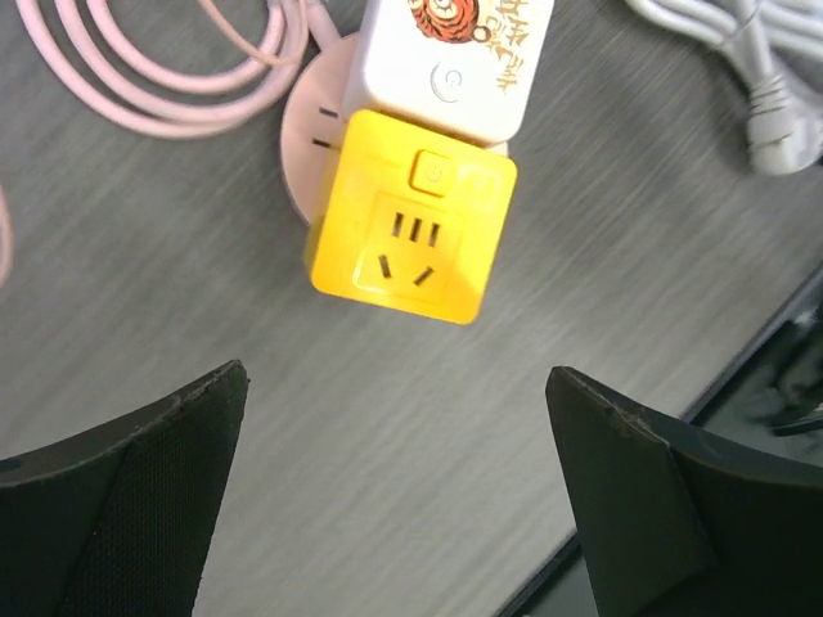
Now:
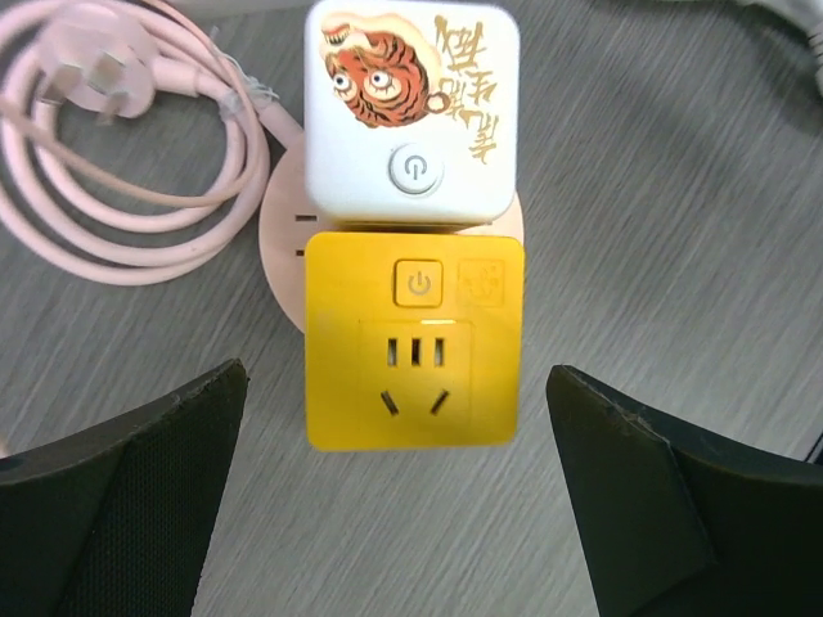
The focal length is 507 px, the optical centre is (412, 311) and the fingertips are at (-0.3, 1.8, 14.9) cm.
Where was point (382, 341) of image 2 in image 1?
[392, 213]
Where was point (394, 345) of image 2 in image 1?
[400, 219]
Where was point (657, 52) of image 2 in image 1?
[639, 66]
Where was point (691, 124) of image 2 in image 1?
[650, 134]
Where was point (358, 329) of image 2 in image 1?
[375, 198]
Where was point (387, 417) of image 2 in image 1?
[380, 277]
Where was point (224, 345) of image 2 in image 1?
[217, 212]
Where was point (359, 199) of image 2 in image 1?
[401, 93]
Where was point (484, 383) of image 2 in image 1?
[461, 271]
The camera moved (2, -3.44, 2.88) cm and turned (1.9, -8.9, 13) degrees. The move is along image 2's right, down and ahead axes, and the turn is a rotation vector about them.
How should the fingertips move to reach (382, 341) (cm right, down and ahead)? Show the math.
In image 1: (392, 213)
Lens distortion: small
Corrected for the turn = (392, 213) rotated by (-1.9, 8.9, -13) degrees = (451, 228)
Parallax in y = 228 − 341 = -113 px
Pixels from centre = 228 − 311 = -83 px
Depth = (focal length × move down − pixels from centre × move ahead) / parallax = (507 × (-3.44) − (-83) × 2.88) / (-113) = (-1744.08 − (-239.04)) / (-113) = -1505.04 / (-113) = 13.3 cm
Right of the camera = (x − centre x) × depth / focal length = (382 − 412) × 13.3 / 507 = -0.8 cm
Down from the camera = (y − centre y) × depth / focal length = (341 − 311) × 13.3 / 507 = 0.8 cm
Offset = (right, down, depth) − fingertips = (-0.8, 0.8, 13.3) − (-0.3, 1.8, 14.9) = (-0.5, -1.0, -1.6) cm
Between the fingers? no
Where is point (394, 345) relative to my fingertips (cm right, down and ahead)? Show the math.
In image 1: (400, 219)
Lens distortion: small
Corrected for the turn = (400, 219) rotated by (-1.9, 8.9, -13) degrees = (460, 232)
Parallax in y = 232 − 345 = -113 px
Pixels from centre = 232 − 311 = -79 px
Depth = (focal length × move down − pixels from centre × move ahead) / parallax = (507 × (-3.44) − (-79) × 2.88) / (-113) = (-1744.08 − (-227.52)) / (-113) = -1516.56 / (-113) = 13.4 cm
Right of the camera = (x − centre x) × depth / focal length = (394 − 412) × 13.4 / 507 = -0.5 cm
Down from the camera = (y − centre y) × depth / focal length = (345 − 311) × 13.4 / 507 = 0.9 cm
Offset = (right, down, depth) − fingertips = (-0.5, 0.9, 13.4) − (-0.3, 1.8, 14.9) = (-0.2, -0.9, -1.5) cm
Between the fingers? maybe
